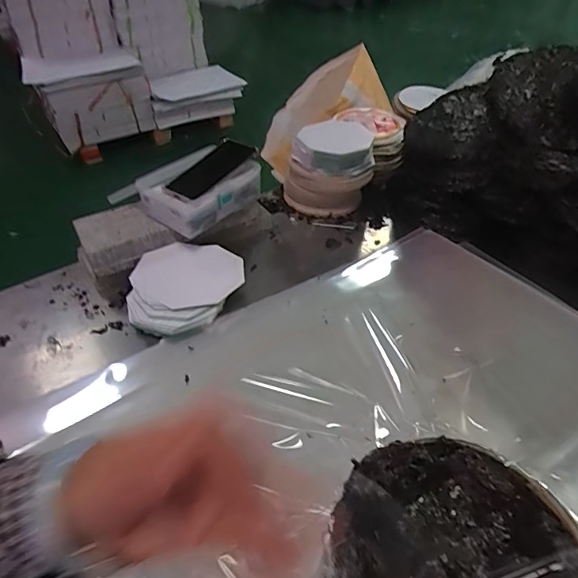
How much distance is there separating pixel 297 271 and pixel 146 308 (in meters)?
0.249

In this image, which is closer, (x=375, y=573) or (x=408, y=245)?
(x=375, y=573)

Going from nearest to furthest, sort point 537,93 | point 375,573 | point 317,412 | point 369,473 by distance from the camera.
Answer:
point 375,573, point 369,473, point 317,412, point 537,93

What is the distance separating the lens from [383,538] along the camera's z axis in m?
0.383

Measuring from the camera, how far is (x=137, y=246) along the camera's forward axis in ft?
2.392

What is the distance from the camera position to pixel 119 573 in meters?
0.431

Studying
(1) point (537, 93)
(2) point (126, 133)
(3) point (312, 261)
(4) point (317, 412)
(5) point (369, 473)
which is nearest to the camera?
(5) point (369, 473)

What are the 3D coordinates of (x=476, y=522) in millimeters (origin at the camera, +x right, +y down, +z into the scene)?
(168, 209, 409)

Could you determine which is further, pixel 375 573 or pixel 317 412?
pixel 317 412

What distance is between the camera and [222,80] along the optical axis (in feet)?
7.614

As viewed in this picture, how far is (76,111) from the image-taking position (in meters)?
2.159

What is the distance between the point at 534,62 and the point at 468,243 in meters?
0.292

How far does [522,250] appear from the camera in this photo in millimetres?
768

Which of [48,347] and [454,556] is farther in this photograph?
[48,347]

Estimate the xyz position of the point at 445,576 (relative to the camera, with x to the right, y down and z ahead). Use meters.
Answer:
(0.131, 0.241, 0.383)

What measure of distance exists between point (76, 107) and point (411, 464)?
2301 millimetres

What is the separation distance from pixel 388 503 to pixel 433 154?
594 mm

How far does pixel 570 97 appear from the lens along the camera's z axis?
0.572m

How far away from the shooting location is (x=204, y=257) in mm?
741

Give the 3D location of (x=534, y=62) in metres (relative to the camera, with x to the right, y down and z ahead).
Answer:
(0.347, -0.320, 0.648)

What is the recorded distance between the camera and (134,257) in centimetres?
73.2

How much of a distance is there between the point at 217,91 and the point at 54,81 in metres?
0.752

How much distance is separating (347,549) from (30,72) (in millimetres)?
2446
